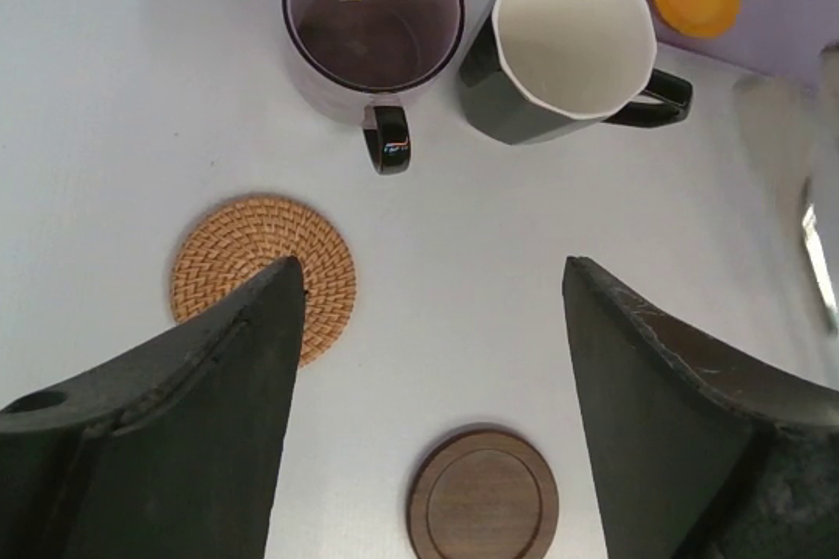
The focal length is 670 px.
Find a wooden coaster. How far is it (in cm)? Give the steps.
Position in the image: (484, 503)
Endpoints: (411, 495), (558, 495)
Span in pixels = 558 − 411 = 147 px
Physical span ≈ 8.7 cm
Distance from the camera = focal length × physical span / span in pixels = 670 × 8.7 / 147 = 39.7 cm
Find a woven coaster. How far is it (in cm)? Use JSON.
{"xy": [260, 228], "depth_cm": 37.7}
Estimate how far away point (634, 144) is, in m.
0.440
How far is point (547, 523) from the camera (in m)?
0.390
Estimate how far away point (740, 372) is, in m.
0.083
